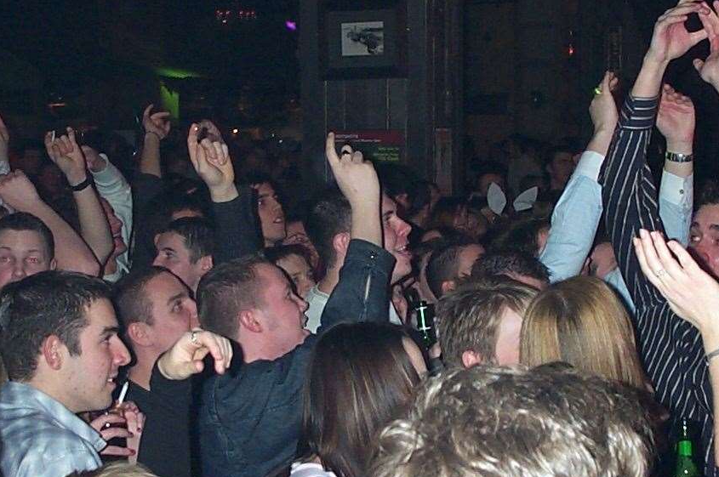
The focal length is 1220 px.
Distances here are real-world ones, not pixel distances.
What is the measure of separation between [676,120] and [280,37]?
1317 cm

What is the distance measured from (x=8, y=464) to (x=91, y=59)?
1316 centimetres

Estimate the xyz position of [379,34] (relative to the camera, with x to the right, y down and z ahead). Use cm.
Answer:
(12, -124, 746)

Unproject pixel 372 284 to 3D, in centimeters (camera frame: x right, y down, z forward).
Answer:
(4, 13, 347)

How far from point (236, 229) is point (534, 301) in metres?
1.91

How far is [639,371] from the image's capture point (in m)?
2.52

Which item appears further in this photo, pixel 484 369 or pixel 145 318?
pixel 145 318

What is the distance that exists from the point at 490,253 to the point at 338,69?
13.2 ft

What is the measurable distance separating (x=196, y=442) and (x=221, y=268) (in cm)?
58

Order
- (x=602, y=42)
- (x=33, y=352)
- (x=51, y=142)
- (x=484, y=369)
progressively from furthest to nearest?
(x=602, y=42) > (x=51, y=142) > (x=33, y=352) > (x=484, y=369)

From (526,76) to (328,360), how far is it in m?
13.6

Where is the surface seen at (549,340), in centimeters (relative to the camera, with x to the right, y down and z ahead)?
(38, 21, 243)

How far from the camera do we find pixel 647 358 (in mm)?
3130

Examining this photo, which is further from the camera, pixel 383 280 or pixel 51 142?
pixel 51 142

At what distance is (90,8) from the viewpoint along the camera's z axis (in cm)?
1520

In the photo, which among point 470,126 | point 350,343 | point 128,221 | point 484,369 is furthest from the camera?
point 470,126

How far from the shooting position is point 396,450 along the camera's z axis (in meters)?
1.27

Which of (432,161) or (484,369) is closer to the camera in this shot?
(484,369)

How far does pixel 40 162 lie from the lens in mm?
10257

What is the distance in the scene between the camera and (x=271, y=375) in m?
2.95

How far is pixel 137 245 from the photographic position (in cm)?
517

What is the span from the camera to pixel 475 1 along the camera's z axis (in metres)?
15.5

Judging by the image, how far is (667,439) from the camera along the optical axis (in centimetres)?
296
